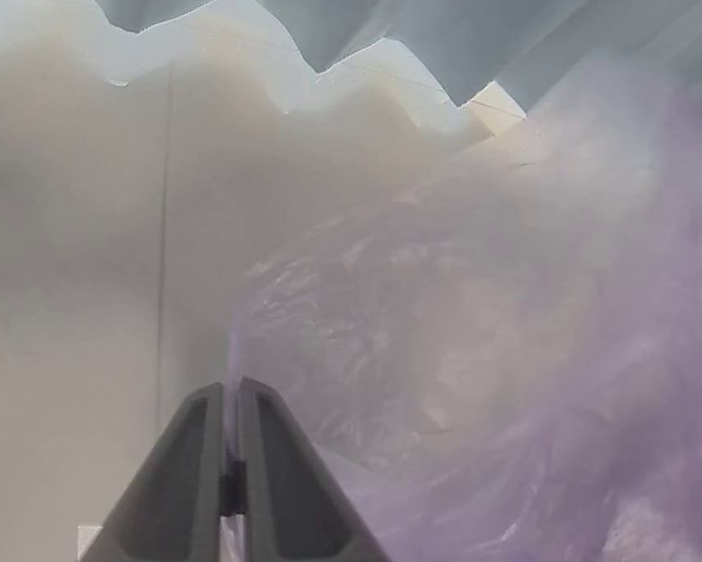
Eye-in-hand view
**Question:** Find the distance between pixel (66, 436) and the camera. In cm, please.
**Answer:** 24.1 centimetres.

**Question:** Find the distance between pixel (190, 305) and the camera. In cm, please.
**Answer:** 31.1 centimetres.

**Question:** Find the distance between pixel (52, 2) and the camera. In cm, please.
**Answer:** 28.9 centimetres.

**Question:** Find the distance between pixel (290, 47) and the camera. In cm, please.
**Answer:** 44.5 centimetres.

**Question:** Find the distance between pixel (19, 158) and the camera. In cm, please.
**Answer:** 25.3 centimetres.

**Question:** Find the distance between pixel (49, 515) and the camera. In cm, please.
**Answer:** 22.3 centimetres.

